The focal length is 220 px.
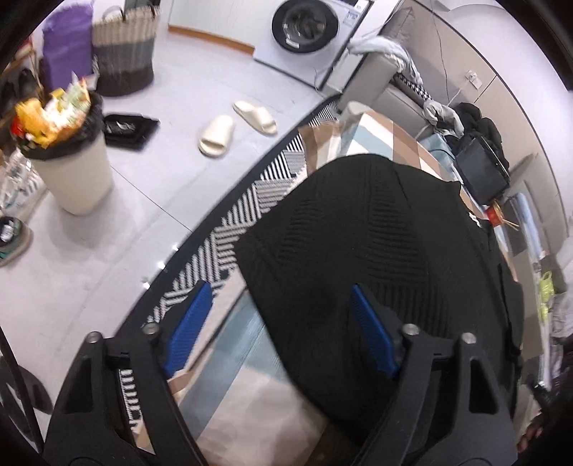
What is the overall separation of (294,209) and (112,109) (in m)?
1.15

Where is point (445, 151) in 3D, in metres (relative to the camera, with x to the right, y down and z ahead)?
(0.855, -0.374, 0.841)

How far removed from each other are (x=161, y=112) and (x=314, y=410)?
1121 mm

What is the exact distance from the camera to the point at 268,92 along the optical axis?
122.2 cm

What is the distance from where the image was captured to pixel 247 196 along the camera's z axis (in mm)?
730

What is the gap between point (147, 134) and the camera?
2.296 feet

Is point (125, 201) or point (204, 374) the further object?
point (125, 201)

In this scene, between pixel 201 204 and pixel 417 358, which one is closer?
pixel 417 358

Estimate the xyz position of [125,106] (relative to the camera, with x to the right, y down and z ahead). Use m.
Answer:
(-0.753, -0.588, 0.780)

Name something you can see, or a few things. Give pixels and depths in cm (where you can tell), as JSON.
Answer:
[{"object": "black knit garment", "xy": [365, 229], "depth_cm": 15.2}, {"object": "washing machine", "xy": [304, 25]}, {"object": "woven basket", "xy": [123, 47]}, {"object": "striped rug", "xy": [229, 229], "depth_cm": 65.0}, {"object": "full waste bin", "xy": [72, 157]}]

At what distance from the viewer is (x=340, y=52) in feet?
3.87

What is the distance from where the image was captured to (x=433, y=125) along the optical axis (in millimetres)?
1067

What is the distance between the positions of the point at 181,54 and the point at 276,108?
1018 mm

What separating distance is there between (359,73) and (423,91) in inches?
20.96

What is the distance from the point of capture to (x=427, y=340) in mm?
55

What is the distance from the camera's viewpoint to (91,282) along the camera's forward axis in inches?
16.99

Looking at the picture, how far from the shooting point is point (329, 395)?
95mm

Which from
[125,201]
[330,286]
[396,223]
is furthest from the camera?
[125,201]
